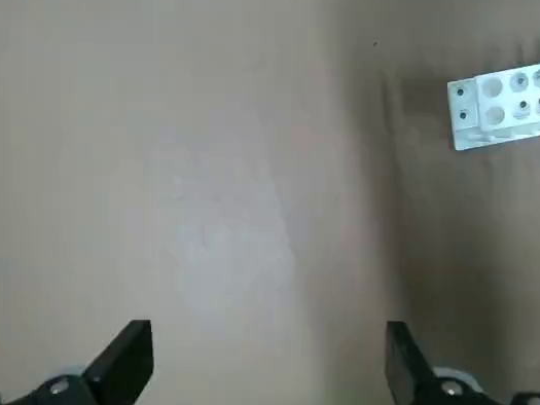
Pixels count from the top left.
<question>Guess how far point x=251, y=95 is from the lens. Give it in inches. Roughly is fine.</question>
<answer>23 inches</answer>
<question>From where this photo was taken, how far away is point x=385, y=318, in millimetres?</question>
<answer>637 millimetres</answer>
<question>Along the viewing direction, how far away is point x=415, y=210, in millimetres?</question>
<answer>598 millimetres</answer>
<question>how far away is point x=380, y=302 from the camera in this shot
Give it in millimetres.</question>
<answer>632 millimetres</answer>
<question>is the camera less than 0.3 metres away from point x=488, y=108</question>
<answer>no</answer>
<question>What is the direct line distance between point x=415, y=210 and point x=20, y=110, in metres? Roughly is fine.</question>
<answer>0.60 metres</answer>
